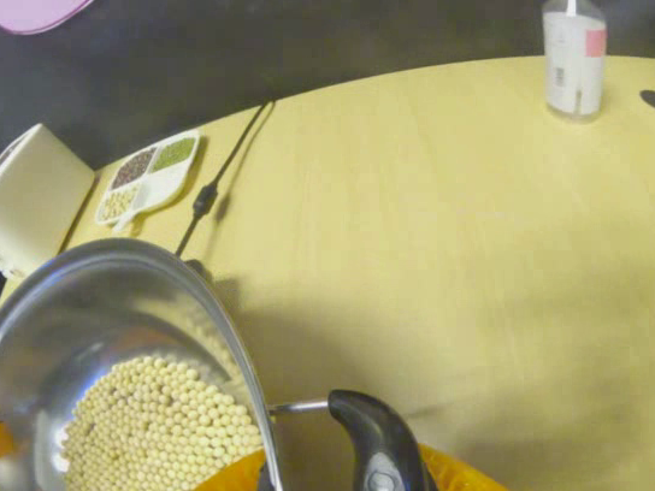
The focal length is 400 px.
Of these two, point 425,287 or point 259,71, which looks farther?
point 259,71

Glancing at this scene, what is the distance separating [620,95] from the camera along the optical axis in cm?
34.2

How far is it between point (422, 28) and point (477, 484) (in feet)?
1.744

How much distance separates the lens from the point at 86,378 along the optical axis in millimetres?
219

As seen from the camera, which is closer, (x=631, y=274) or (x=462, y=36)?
(x=631, y=274)

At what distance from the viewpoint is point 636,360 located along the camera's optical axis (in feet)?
0.608

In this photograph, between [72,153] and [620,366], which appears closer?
[620,366]

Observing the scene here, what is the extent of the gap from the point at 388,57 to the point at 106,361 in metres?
0.508

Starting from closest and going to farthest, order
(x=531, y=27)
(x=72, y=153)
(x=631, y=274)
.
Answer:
(x=631, y=274) < (x=531, y=27) < (x=72, y=153)

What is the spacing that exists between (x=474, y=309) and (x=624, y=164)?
0.233m

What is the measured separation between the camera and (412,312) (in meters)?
0.267

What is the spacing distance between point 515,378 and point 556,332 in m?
0.046

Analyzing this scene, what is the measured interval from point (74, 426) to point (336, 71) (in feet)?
1.761

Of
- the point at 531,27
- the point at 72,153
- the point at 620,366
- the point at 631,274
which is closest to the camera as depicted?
the point at 620,366

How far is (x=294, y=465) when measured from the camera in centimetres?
21.1

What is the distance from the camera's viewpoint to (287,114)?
494 millimetres

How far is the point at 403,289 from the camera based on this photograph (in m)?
0.281

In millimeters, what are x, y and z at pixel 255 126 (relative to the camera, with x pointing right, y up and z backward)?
(-97, 184, -500)

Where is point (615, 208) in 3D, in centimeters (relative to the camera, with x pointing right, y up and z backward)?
(24.1, 4.4, -26.1)

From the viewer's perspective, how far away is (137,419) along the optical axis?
0.195 meters

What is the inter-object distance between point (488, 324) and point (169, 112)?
524 mm

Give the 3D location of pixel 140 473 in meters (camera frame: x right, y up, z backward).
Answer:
(-0.115, -0.149, -0.172)

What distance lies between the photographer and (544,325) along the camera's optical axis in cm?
22.6
